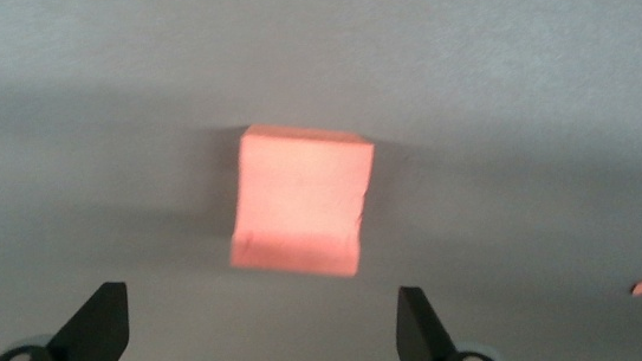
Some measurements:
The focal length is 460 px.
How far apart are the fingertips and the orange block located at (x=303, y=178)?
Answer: 2.4 in
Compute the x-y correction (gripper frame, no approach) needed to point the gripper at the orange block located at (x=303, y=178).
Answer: 0.6 in right and 1.6 in up
